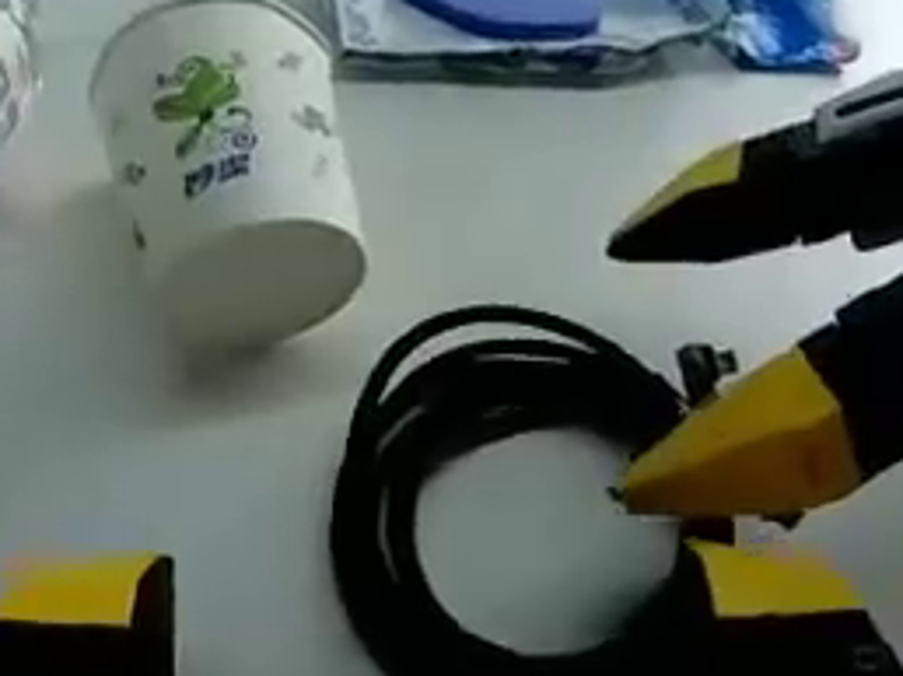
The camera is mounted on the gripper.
From the image, the width of the paper cup at (x=211, y=92) is estimated at 2.2 inches.
Measured from the camera, the paper cup at (x=211, y=92) is 6.9 inches away.
